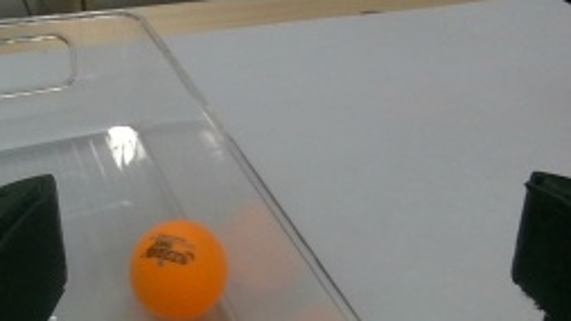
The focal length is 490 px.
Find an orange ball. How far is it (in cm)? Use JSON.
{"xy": [177, 261], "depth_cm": 18.3}
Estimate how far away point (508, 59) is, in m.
0.447
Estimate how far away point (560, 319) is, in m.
0.078
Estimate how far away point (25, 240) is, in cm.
7.6
